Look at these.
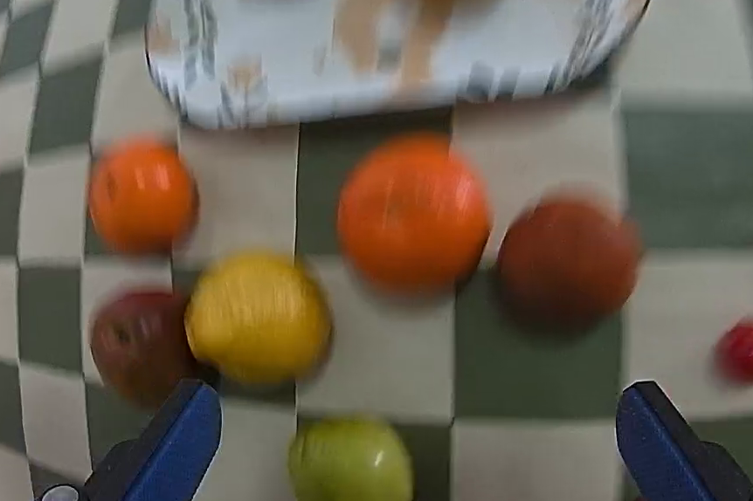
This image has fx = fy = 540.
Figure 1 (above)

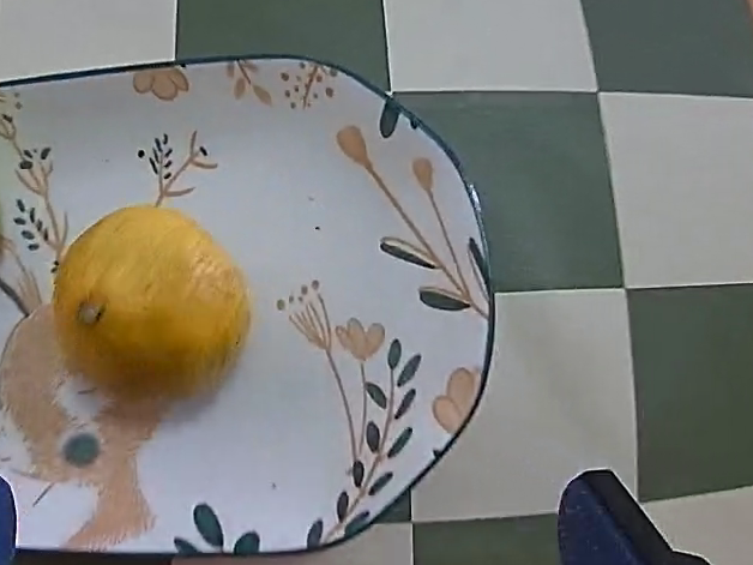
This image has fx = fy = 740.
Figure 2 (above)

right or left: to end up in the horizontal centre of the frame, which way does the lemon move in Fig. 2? Right.
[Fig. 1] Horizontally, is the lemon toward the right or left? Left.
